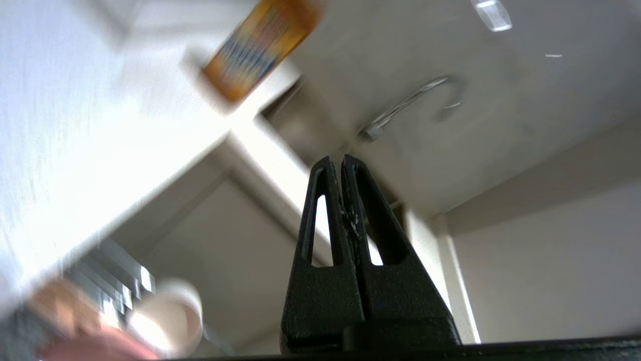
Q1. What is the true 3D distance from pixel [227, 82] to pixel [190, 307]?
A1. 38.9 centimeters

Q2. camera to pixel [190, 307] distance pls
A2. 56.4 centimeters

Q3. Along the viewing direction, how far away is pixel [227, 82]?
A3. 42.3 centimeters

